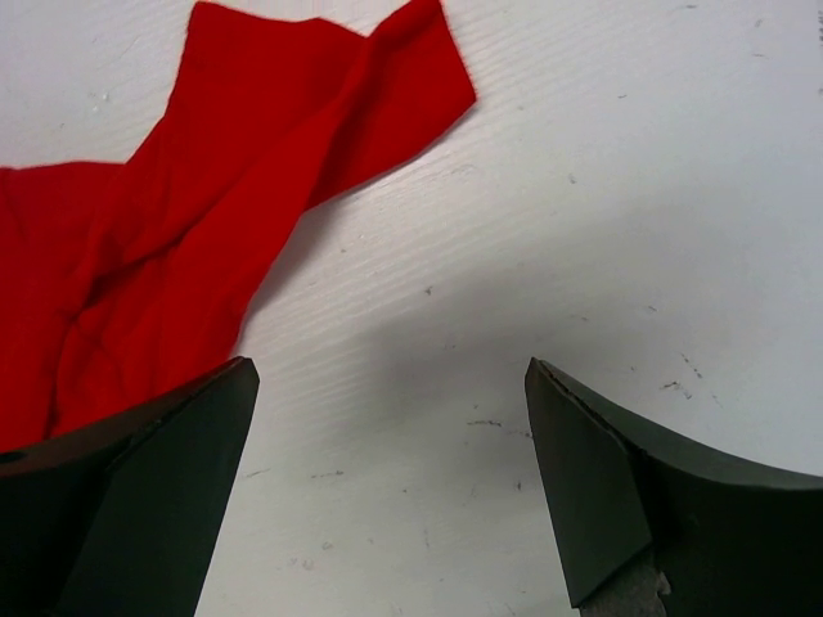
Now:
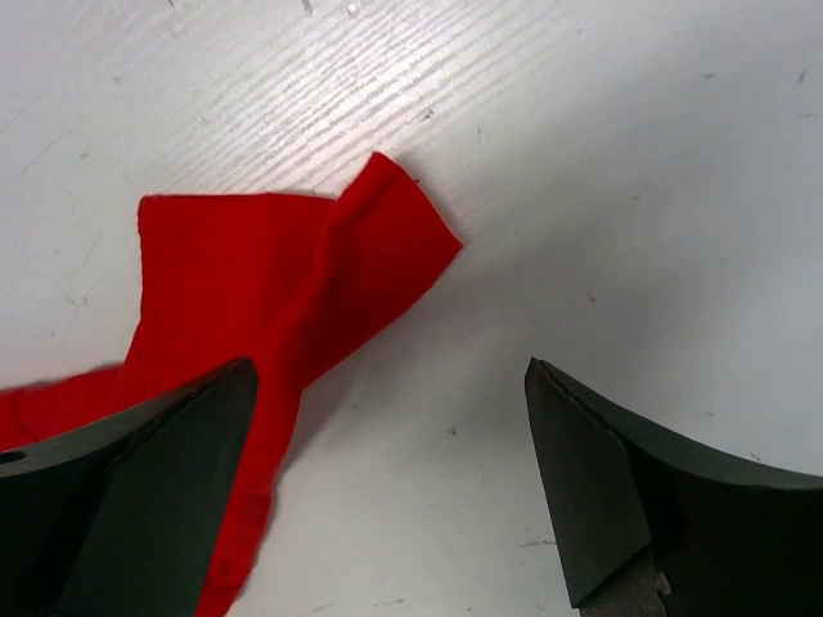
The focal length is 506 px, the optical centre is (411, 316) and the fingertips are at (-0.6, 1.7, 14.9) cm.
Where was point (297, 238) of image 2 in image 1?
[332, 60]
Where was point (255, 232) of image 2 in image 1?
[295, 50]
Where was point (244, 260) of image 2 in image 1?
[279, 74]
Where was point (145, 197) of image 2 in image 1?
[200, 3]
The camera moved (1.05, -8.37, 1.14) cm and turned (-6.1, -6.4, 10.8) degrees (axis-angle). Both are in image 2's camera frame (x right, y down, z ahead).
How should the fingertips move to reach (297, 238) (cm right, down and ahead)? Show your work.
Same point in image 1: (332, 60)
Lens distortion: small
With the camera's turn undone = (332, 60) rotated by (6.1, 6.4, -10.8) degrees = (332, 9)
Disparity in y = 9 - 238 = -229 px
Pixels from centre = 9 - 316 = -307 px
Depth = (focal length * move down - pixels from centre * move ahead) / disparity = (506 * (-8.37) - (-307) * 1.14) / (-229) = (-4235.22 - (-349.98)) / (-229) = -3885.24 / (-229) = 17.0 cm
Right of the camera = (x - centre x) * depth / focal length = (297 - 411) * 17.0 / 506 = -3.8 cm
Down from the camera = (y - centre y) * depth / focal length = (238 - 316) * 17.0 / 506 = -2.6 cm
Offset = (right, down, depth) - fingertips = (-3.8, -2.6, 17.0) - (-0.6, 1.7, 14.9) = (-3.2, -4.3, 2.1) cm
Would closing now pinch that exact spot? no
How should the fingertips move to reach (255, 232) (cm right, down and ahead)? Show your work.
Same point in image 1: (295, 50)
Lens distortion: small
With the camera's turn undone = (295, 50) rotated by (6.1, 6.4, -10.8) degrees = (293, 8)
Disparity in y = 8 - 232 = -224 px
Pixels from centre = 8 - 316 = -308 px
Depth = (focal length * move down - pixels from centre * move ahead) / disparity = (506 * (-8.37) - (-308) * 1.14) / (-224) = (-4235.22 - (-351.12)) / (-224) = -3884.1 / (-224) = 17.3 cm
Right of the camera = (x - centre x) * depth / focal length = (255 - 411) * 17.3 / 506 = -5.3 cm
Down from the camera = (y - centre y) * depth / focal length = (232 - 316) * 17.3 / 506 = -2.9 cm
Offset = (right, down, depth) - fingertips = (-5.3, -2.9, 17.3) - (-0.6, 1.7, 14.9) = (-4.7, -4.6, 2.4) cm
Would closing now pinch that exact spot? no
